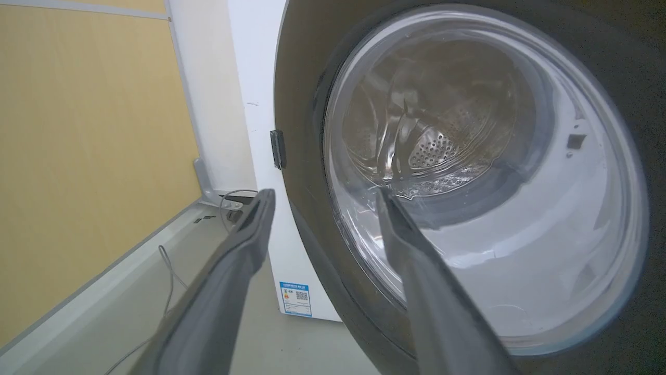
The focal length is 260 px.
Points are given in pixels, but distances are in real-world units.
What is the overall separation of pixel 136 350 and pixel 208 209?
621 mm

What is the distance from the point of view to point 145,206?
851mm

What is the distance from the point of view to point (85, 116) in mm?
647

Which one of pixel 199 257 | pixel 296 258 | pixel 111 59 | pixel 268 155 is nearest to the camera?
pixel 268 155

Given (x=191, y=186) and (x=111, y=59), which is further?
(x=191, y=186)

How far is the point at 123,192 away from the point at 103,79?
334 mm

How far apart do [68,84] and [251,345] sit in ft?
2.572

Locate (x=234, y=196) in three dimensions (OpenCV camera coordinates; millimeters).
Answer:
(-425, 69, 1128)

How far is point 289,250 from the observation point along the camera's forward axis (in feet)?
1.726

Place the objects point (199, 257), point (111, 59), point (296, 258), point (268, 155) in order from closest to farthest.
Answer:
point (268, 155), point (296, 258), point (111, 59), point (199, 257)

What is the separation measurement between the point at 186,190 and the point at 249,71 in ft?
2.645

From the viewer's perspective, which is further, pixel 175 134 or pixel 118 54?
pixel 175 134

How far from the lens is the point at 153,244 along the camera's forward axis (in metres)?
0.903

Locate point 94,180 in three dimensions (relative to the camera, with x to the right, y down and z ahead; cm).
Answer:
(-66.2, -0.3, 69.1)

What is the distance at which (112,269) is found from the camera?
762mm

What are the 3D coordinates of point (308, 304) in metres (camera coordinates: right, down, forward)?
(-0.051, 0.291, 0.594)

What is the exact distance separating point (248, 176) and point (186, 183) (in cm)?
24.3

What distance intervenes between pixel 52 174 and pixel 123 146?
193 mm

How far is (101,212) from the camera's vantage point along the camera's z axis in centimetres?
71.7

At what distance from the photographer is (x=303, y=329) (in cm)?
61.7

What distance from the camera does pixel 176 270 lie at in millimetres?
831

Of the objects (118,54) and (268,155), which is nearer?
(268,155)

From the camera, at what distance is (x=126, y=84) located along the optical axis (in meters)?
0.740
